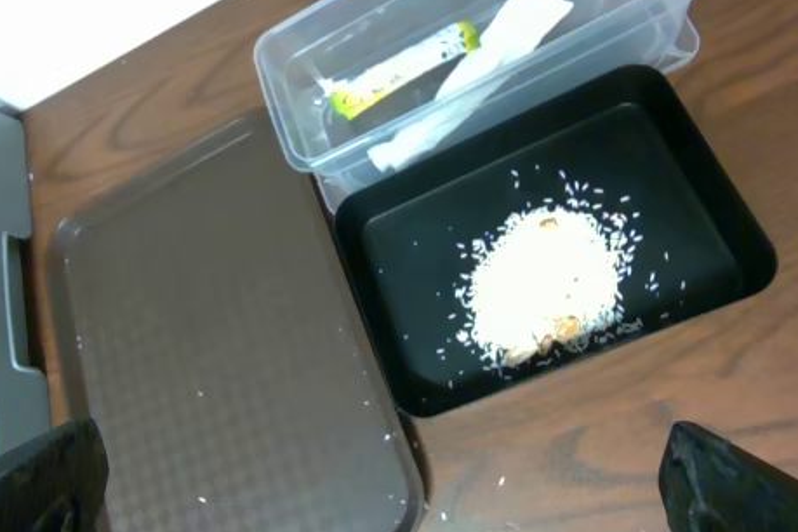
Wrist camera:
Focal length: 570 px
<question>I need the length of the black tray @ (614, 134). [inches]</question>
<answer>Approx. 11.1in</answer>
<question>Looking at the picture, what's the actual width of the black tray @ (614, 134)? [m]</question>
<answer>Approx. 0.189m</answer>
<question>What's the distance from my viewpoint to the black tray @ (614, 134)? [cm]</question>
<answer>Approx. 44.1cm</answer>
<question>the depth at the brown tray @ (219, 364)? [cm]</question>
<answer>Approx. 50.2cm</answer>
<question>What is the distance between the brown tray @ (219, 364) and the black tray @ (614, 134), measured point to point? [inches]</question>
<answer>Approx. 15.1in</answer>
